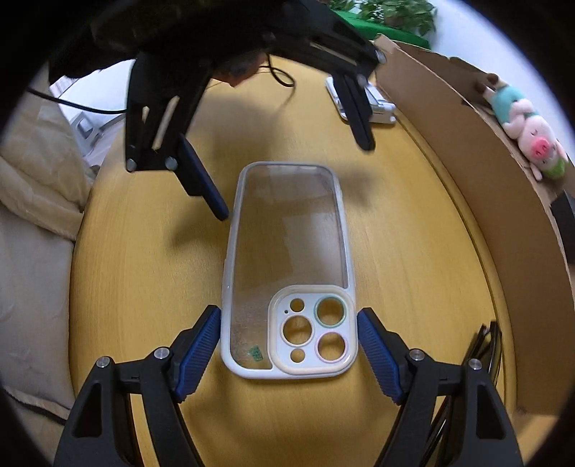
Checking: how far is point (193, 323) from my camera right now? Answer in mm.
Approximately 126mm.
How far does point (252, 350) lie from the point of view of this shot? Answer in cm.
Approximately 11.3cm.
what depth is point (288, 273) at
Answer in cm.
Approximately 13.6cm.
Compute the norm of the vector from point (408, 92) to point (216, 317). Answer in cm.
Approximately 27.0cm.
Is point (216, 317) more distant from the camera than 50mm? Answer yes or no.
Yes.
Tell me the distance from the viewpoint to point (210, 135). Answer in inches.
Approximately 7.8in.
